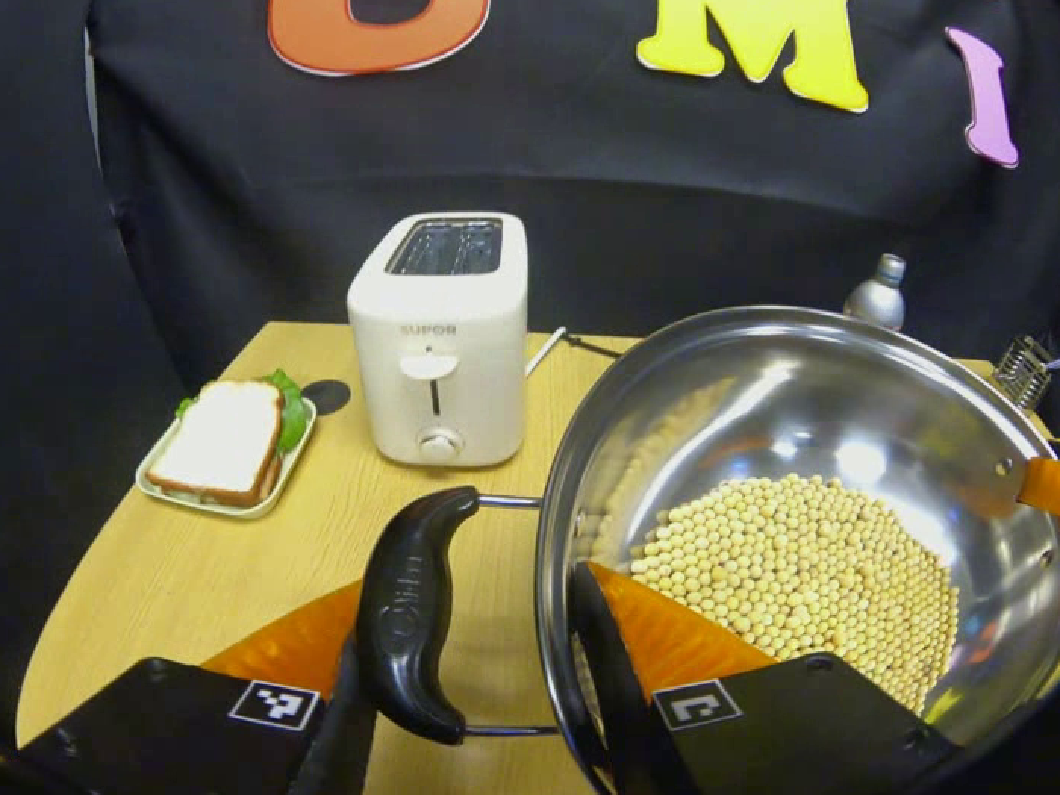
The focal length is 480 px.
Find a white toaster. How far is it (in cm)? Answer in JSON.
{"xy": [439, 283], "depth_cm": 30.4}
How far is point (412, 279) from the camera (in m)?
0.31
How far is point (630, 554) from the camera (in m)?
0.19
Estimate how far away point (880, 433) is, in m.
0.21
